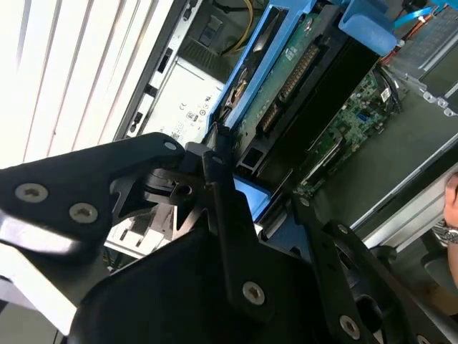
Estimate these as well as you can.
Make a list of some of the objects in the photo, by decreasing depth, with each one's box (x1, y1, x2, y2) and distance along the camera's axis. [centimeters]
1. metal wristwatch: [432, 220, 458, 246]; 60.6 cm
2. green circuit board: [295, 72, 386, 199]; 47.2 cm
3. green circuit board: [234, 14, 321, 157]; 11.9 cm

